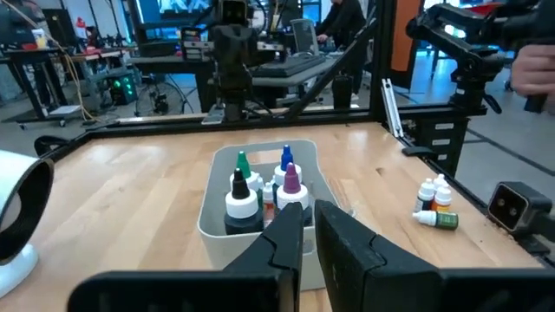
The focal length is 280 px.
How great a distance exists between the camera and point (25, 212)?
0.30m

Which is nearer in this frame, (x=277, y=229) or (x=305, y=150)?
(x=277, y=229)

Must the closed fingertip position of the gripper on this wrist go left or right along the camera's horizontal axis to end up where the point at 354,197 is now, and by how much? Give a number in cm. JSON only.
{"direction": "right", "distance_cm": 10.0}

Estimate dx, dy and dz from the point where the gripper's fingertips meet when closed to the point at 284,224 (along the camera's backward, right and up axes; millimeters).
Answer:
(27, -9, 0)

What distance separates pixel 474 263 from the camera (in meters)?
0.29

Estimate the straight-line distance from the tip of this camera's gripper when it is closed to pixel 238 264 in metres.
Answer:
0.05

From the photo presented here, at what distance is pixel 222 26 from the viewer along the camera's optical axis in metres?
0.46

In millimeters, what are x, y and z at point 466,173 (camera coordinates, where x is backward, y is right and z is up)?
(-2169, 1451, -115)

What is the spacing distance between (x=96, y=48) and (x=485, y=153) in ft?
16.77

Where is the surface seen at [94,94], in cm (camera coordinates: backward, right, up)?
(-394.3, -261.9, 91.0)

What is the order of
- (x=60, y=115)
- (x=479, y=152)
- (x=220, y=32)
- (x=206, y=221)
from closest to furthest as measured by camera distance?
1. (x=206, y=221)
2. (x=220, y=32)
3. (x=479, y=152)
4. (x=60, y=115)

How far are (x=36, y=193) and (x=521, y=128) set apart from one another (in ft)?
12.76

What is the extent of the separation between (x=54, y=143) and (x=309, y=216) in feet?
2.18

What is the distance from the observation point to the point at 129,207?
1.368 feet

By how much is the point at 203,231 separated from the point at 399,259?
191 millimetres

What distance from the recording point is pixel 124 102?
4.36 metres

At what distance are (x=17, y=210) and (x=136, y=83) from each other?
4.93 meters

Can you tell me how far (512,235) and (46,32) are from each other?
4613mm

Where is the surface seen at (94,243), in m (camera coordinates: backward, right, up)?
(-0.348, -0.233, -0.105)

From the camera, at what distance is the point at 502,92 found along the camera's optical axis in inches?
163.69

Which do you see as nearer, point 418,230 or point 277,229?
point 277,229

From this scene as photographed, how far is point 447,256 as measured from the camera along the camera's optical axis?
0.995 ft

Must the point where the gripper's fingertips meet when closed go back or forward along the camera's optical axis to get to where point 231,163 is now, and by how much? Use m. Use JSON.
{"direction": "forward", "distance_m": 0.262}

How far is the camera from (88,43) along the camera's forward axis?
4.17 meters

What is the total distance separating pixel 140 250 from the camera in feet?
1.09

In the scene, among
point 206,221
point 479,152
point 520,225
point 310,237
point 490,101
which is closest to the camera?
point 310,237

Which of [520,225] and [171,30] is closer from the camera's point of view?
[520,225]
